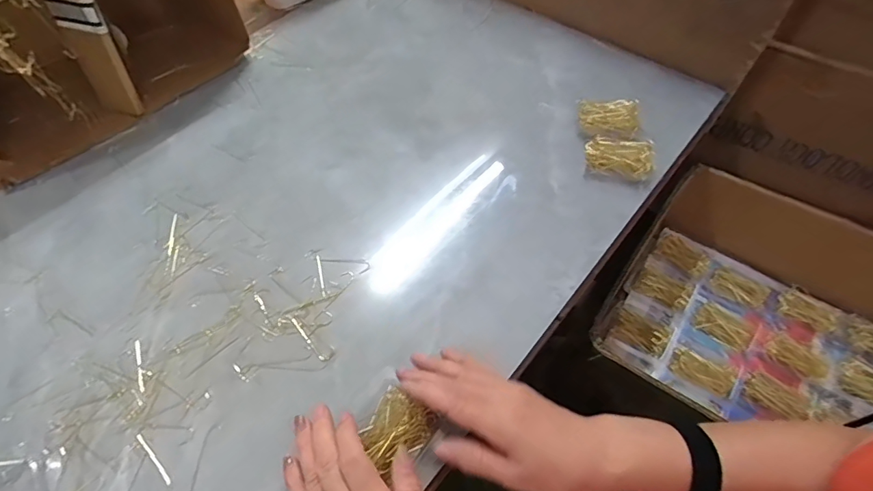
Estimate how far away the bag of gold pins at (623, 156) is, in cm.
51.7
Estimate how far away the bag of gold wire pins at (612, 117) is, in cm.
55.0
